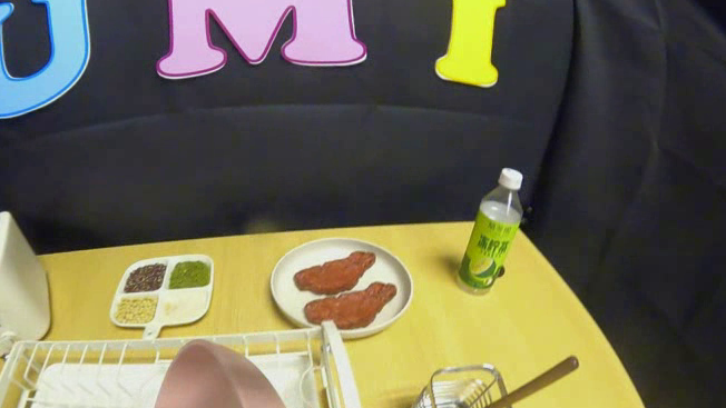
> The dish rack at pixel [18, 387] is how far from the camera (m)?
About 0.243 m.
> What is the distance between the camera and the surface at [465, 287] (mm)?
About 521 mm.
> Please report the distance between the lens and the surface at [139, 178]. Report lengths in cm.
About 55.4 cm.
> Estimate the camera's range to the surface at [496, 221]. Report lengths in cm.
About 46.0 cm.
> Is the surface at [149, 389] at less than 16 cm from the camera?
No.
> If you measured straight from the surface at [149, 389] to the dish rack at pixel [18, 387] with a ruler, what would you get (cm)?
About 20.8 cm.
